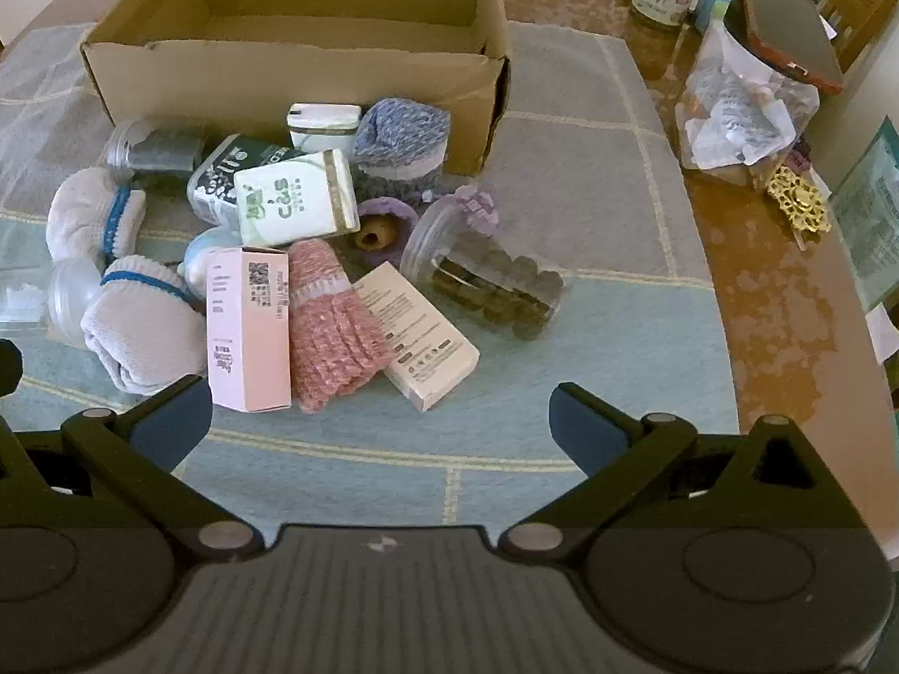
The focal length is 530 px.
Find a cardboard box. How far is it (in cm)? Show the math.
Pixel: (249, 283)
Edge pixels: (246, 249), (250, 412)
Apparent size = sqrt((250 - 246)^2 + (412 - 249)^2) = 163 px
Real size: about 7.8 cm
Depth = focal length * real size / apparent size = 530 * 7.8 / 163 = 25.4 cm
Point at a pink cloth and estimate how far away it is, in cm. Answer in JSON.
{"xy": [338, 346], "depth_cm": 24.9}
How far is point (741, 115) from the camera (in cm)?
34.7
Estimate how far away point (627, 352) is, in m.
0.293
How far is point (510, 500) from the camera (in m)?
0.248
